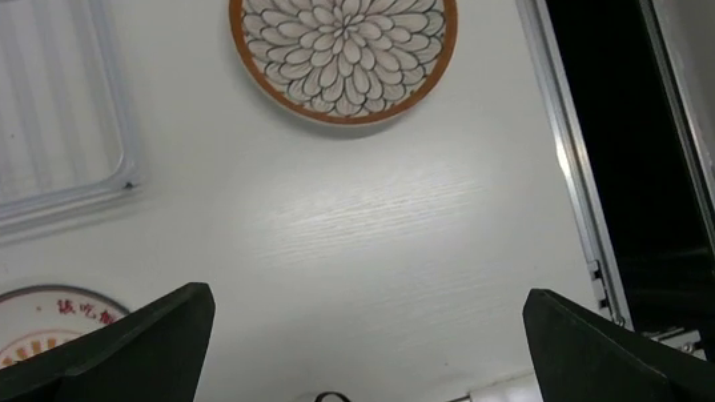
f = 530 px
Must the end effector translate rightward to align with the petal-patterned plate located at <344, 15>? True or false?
false
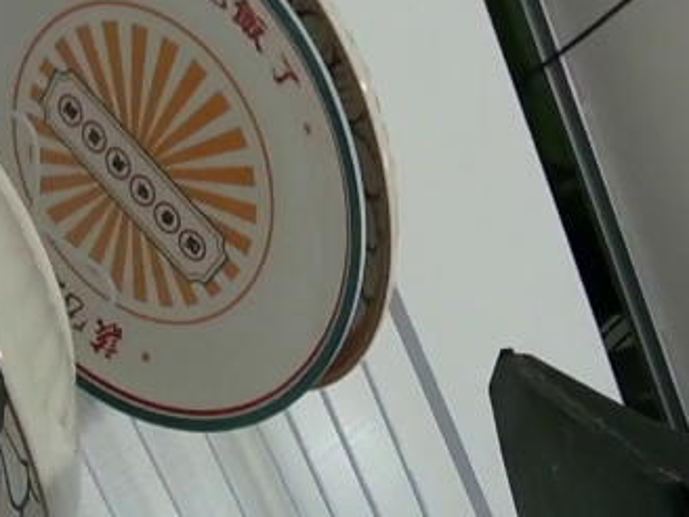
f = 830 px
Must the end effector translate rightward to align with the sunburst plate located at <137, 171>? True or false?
false
